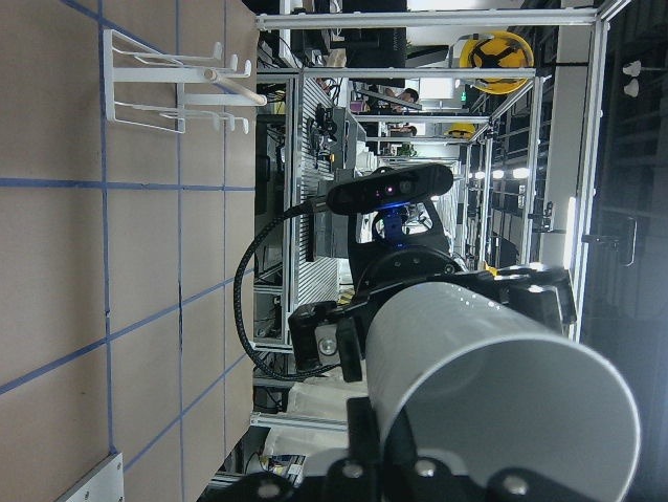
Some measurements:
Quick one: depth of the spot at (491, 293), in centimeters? about 24 cm
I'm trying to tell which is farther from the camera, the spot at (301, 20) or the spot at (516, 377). the spot at (301, 20)
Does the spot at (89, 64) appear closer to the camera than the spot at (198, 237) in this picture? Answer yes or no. yes
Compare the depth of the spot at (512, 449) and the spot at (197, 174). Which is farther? the spot at (197, 174)
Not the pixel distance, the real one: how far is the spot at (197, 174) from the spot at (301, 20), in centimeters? about 50 cm
